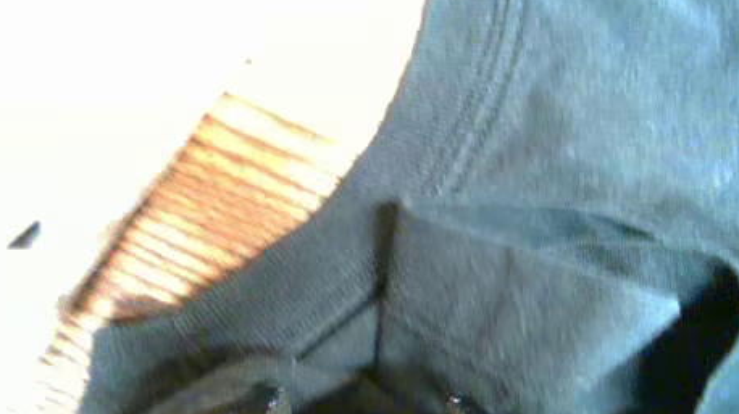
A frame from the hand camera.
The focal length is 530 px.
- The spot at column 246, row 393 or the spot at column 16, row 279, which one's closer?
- The spot at column 16, row 279.
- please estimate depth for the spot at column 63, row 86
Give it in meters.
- 0.092 meters.
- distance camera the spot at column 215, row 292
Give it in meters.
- 0.122 meters.
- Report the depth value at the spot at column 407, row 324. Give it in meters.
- 0.121 meters.
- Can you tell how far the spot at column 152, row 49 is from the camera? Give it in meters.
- 0.103 meters.
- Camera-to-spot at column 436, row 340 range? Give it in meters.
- 0.118 meters.
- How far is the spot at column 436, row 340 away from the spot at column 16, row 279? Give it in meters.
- 0.084 meters.
